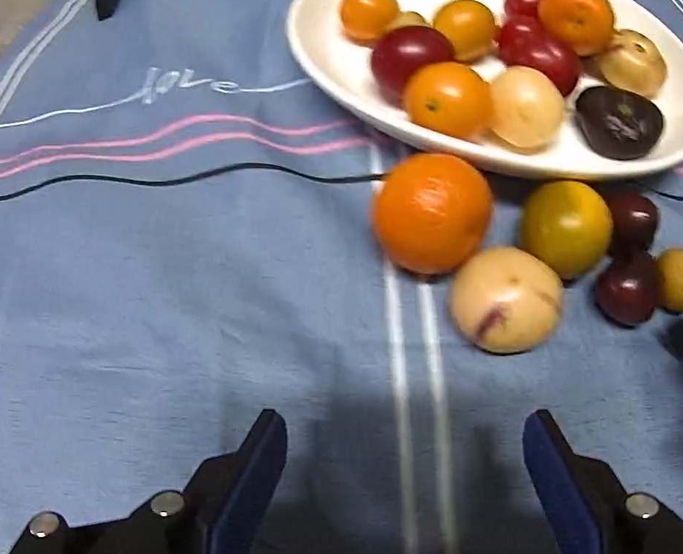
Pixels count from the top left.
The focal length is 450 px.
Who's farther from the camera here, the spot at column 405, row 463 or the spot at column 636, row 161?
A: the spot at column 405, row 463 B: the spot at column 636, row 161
B: the spot at column 636, row 161
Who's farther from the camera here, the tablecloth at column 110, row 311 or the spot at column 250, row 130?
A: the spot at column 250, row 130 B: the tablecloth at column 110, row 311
A: the spot at column 250, row 130
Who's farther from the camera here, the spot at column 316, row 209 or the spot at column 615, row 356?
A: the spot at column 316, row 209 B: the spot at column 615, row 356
A: the spot at column 316, row 209
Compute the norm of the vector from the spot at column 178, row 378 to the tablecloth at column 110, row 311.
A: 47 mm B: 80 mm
A: 47 mm
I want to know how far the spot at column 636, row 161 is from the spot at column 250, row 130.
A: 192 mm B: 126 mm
A: 192 mm
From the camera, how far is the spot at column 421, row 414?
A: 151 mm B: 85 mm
A: 151 mm
